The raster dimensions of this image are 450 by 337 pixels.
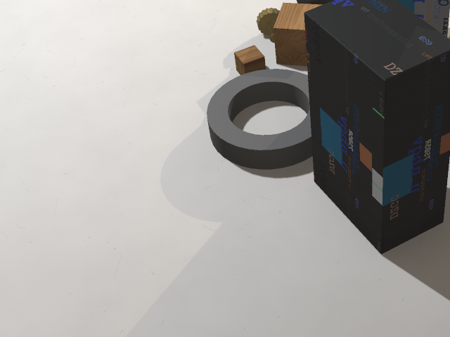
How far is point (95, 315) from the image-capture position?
65.4cm

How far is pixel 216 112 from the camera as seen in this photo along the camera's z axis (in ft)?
2.544

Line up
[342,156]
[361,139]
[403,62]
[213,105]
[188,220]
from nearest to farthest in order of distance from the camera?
[403,62]
[361,139]
[342,156]
[188,220]
[213,105]

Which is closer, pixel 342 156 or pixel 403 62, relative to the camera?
pixel 403 62

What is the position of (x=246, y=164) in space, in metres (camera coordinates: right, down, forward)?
(0.019, -0.003, 0.750)

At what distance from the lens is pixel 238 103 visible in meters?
0.800

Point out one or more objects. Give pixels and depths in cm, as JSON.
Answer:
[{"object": "box", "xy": [380, 116], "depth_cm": 56.7}]

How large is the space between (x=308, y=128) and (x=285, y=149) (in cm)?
3.1

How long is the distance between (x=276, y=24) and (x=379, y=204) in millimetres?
271

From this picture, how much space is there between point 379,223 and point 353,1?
0.556ft

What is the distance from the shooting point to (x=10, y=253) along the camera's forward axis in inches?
28.02

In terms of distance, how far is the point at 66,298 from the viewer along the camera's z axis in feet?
2.196

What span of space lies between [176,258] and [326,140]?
156 mm

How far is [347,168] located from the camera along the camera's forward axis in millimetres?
652

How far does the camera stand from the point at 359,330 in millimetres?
616

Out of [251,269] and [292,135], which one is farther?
[292,135]

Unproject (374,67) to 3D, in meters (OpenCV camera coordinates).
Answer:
(0.099, -0.067, 0.551)

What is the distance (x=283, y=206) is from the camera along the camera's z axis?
71.3cm
